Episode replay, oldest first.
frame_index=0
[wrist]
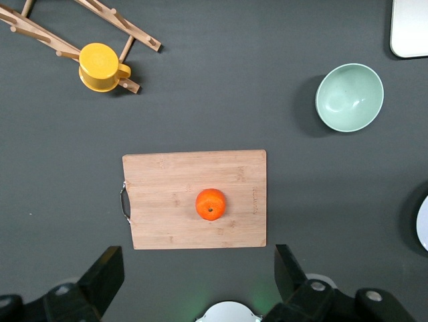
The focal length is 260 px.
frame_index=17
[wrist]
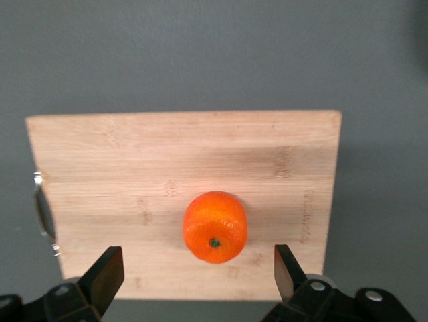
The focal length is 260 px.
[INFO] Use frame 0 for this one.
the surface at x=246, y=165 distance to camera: 23.3 inches
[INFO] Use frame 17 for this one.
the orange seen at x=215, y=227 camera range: 9.7 inches
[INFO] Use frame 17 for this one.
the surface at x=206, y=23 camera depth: 10.0 inches
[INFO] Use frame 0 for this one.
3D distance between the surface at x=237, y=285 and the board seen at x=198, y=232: 7.1 inches
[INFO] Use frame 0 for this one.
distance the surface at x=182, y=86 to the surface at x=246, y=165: 8.9 inches
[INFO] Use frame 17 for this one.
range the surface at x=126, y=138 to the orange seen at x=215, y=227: 5.3 inches
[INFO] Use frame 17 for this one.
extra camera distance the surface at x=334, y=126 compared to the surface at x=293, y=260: 5.4 inches
